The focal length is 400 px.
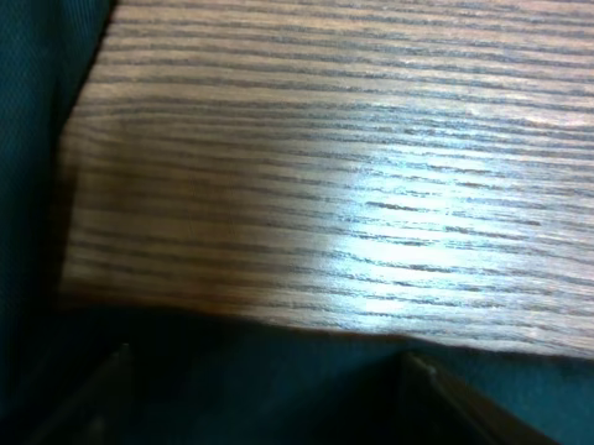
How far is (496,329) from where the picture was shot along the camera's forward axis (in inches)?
4.02

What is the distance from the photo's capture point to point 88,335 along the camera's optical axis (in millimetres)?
95

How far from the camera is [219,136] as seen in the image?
0.330 ft

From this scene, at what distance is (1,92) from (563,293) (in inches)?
5.52

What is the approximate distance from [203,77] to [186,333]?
0.212 ft

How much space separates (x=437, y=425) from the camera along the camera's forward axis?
0.08 metres

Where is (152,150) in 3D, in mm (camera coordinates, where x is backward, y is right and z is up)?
(-100, -37, 18)

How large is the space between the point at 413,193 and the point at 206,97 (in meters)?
0.06

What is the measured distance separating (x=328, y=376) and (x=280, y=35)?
0.281 ft

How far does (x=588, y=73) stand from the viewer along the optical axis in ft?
0.34

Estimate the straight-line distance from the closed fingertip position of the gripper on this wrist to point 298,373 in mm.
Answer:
9

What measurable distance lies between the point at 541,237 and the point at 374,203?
1.65 inches

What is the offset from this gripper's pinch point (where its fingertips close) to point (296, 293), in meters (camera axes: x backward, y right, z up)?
(-0.006, 0.008, 0.016)

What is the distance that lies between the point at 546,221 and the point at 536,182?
10mm

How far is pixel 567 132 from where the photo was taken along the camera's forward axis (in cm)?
10.3

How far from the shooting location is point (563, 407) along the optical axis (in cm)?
9.9

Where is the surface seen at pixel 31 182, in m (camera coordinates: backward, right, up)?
(-0.090, -0.062, 0.009)

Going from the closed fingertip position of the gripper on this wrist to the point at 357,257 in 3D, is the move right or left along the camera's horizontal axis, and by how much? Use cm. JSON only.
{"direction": "right", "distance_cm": 2.3}

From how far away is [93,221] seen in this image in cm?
9.9

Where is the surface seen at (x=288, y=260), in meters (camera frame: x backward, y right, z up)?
(-0.101, -0.002, -0.009)

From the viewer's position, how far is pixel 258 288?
10.1 cm
